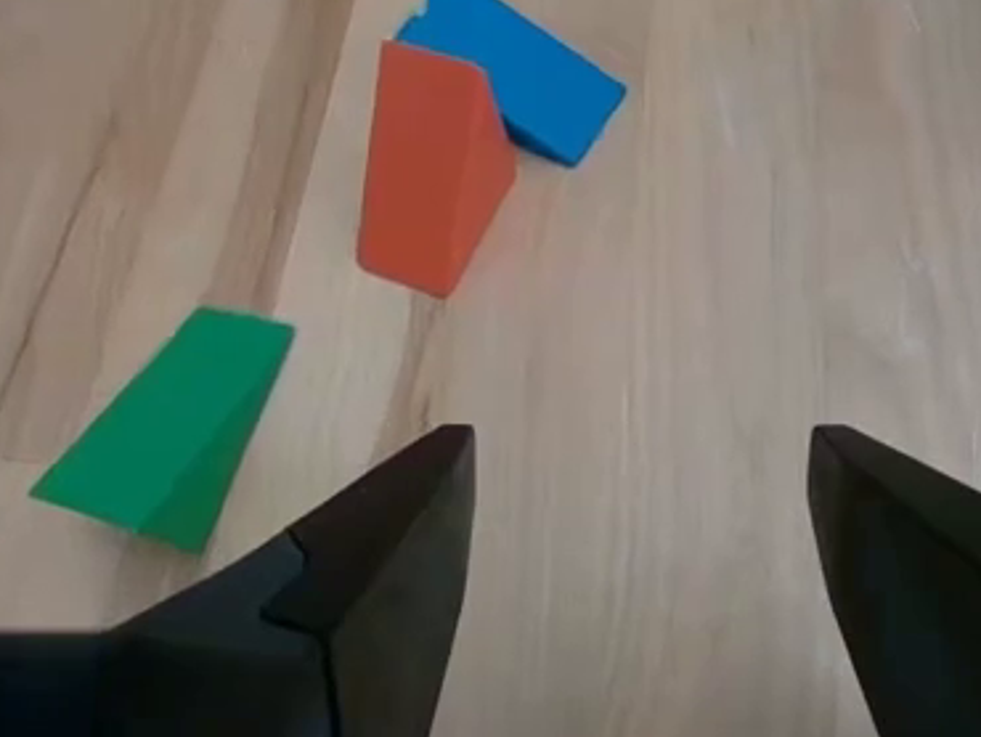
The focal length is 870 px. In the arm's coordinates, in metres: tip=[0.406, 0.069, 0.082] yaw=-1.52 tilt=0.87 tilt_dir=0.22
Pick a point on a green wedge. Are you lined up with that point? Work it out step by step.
Green wedge: pixel (168, 428)
Going straight down, the gripper lands at: (689, 579)
Error right in the picture: about -0.117 m
Error up in the picture: about 0.035 m
Picture right, in the arm's axes = (cos(yaw), sin(yaw)) = (cos(-1.52), sin(-1.52)) = (0.051, -0.999)
Picture up, in the arm's axes = (-sin(yaw), cos(yaw)) = (0.999, 0.051)
Move = error right * picture right + error up * picture up = -0.117 * (0.051, -0.999) + 0.035 * (0.999, 0.051) = (0.029, 0.119) m
New position = tip + move = (0.406, 0.069) + (0.029, 0.119) = (0.435, 0.188) m
Length of the move = sqrt(0.029^2 + 0.119^2) = 0.122 m
Lined up (within 0.02 m)? 0.122 >= 0.02, so no
